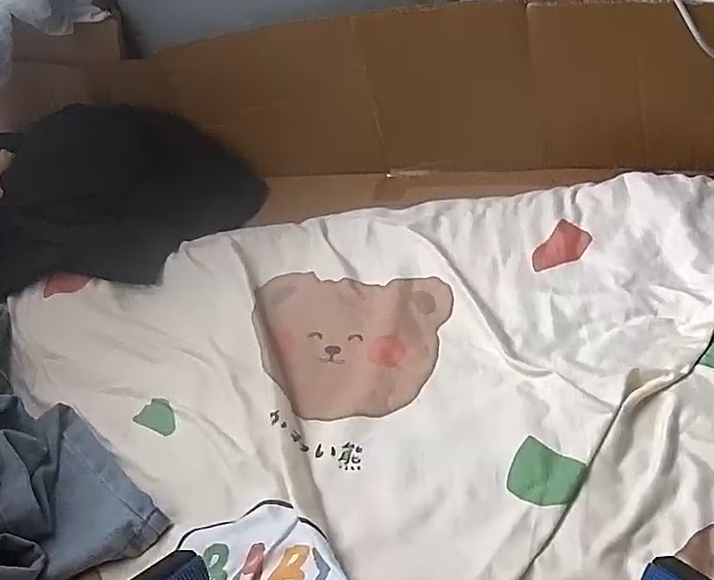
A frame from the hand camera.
Does the gap between the lens and the point at 40,214 exceed 70 cm? True or false?
true
Find how much deeper the point at 705,162 is than the jeans at 40,501 in this image. Answer in a sentence.
The point at 705,162 sits 18.5 cm further back.
Estimate the camera's range to the point at 218,400. Answer in a sentence.
I'd estimate 68.2 cm.
closer one? the point at 26,510 / the point at 365,318
Tell me briefly.
The point at 26,510.
